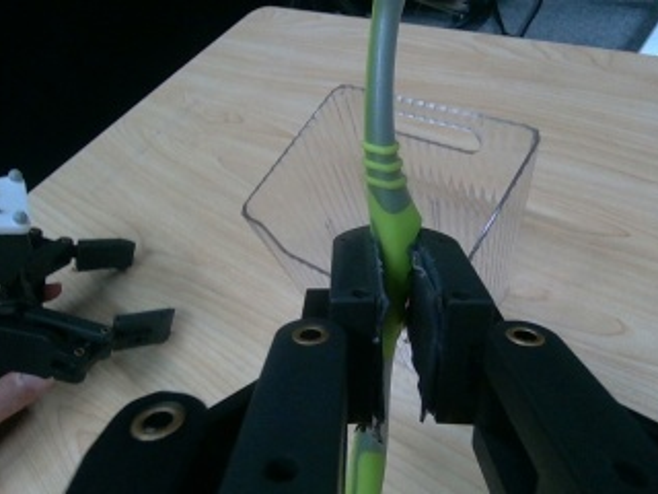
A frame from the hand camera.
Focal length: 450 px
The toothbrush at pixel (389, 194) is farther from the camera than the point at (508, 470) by 2.9 centimetres.
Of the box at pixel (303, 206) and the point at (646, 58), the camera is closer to the box at pixel (303, 206).
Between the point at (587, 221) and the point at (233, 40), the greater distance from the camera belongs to the point at (233, 40).
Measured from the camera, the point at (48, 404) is 30.9 centimetres away.
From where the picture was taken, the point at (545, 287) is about 26.1 centimetres away.
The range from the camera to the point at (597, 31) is 135.4 centimetres.
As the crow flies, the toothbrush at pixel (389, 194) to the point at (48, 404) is 31.8 centimetres.
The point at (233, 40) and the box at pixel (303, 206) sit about 40.7 centimetres from each other.
